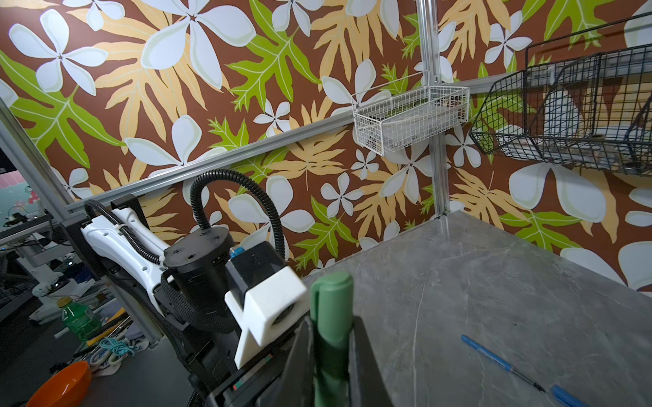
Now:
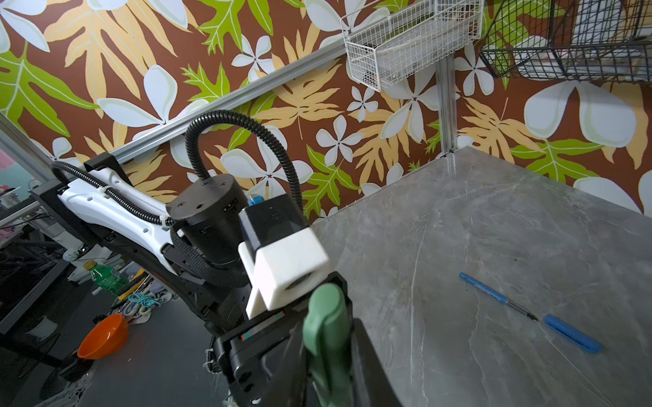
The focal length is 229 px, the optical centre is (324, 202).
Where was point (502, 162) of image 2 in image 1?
[492, 227]
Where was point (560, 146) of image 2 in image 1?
[543, 217]
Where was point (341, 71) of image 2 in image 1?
[347, 136]
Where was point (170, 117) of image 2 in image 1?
[189, 160]
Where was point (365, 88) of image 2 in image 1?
[368, 151]
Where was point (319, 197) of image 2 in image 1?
[317, 247]
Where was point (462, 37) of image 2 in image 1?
[452, 119]
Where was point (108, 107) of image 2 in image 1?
[133, 145]
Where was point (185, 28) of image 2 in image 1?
[219, 89]
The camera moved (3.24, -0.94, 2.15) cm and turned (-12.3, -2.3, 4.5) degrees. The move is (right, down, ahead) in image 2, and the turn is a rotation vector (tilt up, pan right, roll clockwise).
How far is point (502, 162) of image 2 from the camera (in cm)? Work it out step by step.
In image 1: (492, 227)
Lens distortion: small
With the camera's turn undone = (492, 227) rotated by (12.3, 2.3, -4.5) degrees = (507, 164)
Disparity in x = 507 - 502 = 5 px, too small to triangulate
Depth ≈ 64.0 cm
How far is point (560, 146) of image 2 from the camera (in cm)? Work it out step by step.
In image 1: (543, 217)
Lens distortion: small
With the camera's turn undone = (543, 217) rotated by (12.3, 2.3, -4.5) degrees = (564, 148)
Disparity in x = 564 - 560 = 4 px, too small to triangulate
Depth ≈ 49.8 cm
